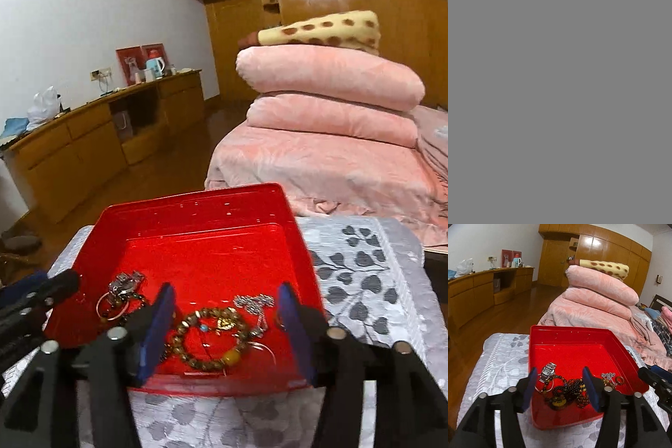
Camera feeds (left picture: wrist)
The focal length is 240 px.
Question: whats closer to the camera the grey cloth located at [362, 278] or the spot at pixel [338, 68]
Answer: grey cloth located at [362, 278]

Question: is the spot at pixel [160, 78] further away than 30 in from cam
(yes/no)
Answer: yes

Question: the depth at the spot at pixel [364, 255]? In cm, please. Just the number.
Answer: 26.2

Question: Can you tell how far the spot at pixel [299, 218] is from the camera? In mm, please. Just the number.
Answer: 334

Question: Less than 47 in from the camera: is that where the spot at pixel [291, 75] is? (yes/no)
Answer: yes

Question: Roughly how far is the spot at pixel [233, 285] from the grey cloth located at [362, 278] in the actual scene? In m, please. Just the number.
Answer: 0.152

